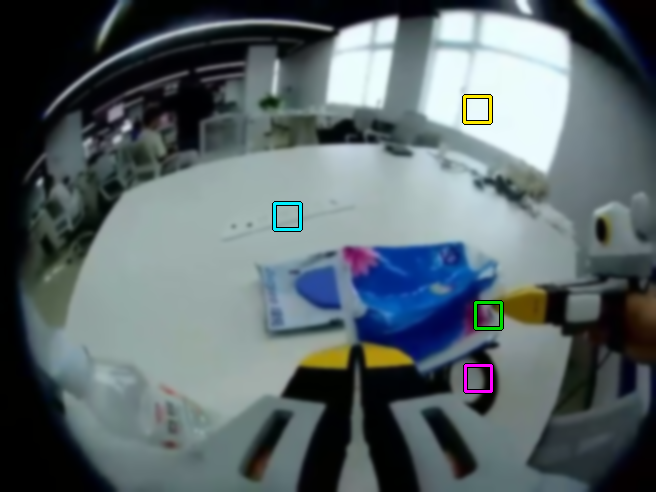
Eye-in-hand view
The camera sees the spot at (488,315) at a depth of 14.9 cm.
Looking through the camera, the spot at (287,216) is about 43.1 cm away.
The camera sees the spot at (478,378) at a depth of 20.6 cm.
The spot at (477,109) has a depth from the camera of 167.4 cm.
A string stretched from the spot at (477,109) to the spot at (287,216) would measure 246.2 cm.
